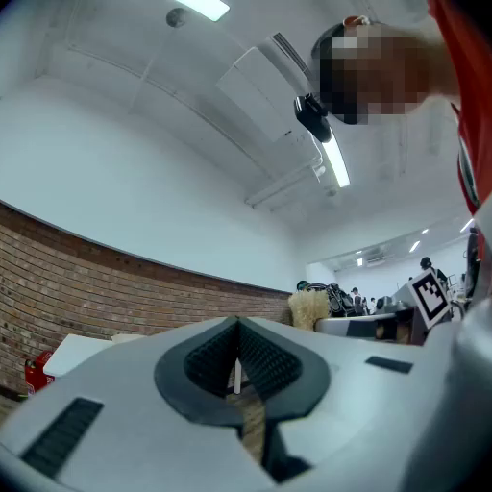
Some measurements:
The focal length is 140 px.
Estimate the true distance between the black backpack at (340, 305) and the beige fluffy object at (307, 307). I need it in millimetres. 1865
